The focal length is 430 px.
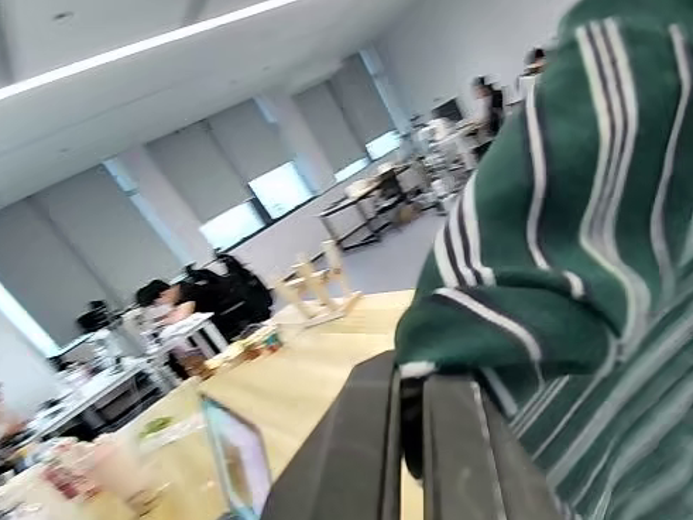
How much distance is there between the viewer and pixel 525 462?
0.189 ft

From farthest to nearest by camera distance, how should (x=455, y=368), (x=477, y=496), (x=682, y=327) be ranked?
1. (x=682, y=327)
2. (x=455, y=368)
3. (x=477, y=496)

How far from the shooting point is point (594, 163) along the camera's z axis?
3.85 inches

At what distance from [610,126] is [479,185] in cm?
3.2

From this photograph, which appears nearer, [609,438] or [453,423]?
[453,423]

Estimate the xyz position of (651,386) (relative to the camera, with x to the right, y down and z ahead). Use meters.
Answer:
(0.087, 0.036, 0.109)

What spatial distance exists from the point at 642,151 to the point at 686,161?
14 millimetres

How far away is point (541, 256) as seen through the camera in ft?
0.307

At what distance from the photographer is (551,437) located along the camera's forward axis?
0.311 feet

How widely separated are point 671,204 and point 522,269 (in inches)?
1.85

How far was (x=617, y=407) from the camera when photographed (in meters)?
0.104

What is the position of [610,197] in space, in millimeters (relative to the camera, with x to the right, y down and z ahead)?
(63, -15, 98)

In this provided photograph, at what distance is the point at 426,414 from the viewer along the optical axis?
66 mm

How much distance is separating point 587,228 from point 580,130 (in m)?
0.023

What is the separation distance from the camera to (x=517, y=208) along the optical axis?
0.098 metres

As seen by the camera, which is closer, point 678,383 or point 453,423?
point 453,423

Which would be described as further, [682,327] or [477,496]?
[682,327]

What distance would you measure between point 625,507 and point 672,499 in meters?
0.021

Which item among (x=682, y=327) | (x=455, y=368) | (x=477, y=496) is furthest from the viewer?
(x=682, y=327)

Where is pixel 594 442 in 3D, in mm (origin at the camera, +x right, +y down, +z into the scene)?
(66, 48, 102)

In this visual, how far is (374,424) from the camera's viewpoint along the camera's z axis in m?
0.066

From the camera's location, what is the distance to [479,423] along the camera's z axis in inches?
2.47

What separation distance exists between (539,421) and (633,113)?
0.248ft
